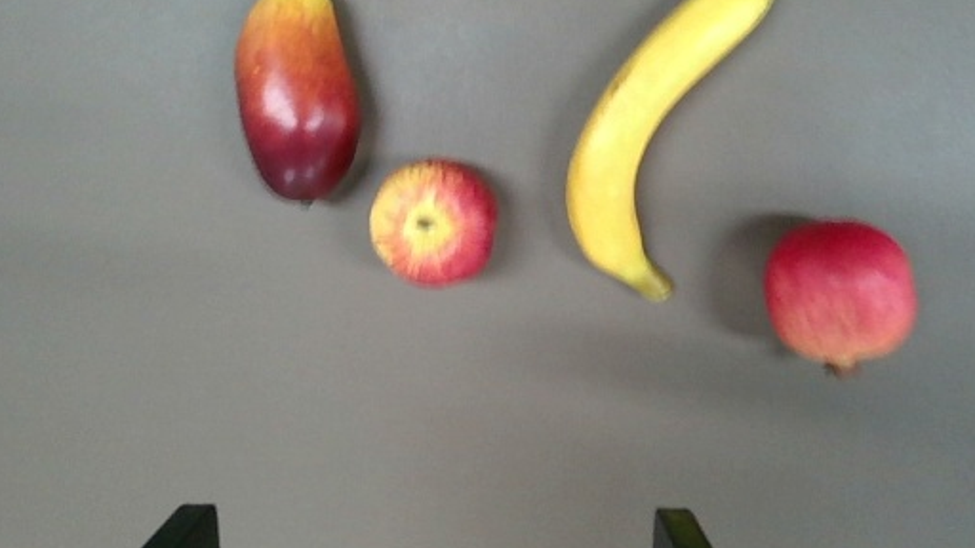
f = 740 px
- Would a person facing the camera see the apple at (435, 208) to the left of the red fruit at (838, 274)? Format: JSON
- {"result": "no"}
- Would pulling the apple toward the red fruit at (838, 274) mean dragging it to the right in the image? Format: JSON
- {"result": "yes"}
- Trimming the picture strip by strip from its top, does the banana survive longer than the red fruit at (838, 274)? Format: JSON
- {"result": "no"}
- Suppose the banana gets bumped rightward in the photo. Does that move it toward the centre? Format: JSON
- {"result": "no"}
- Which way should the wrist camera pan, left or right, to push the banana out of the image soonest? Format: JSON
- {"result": "left"}
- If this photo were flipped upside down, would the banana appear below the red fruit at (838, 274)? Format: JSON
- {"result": "yes"}
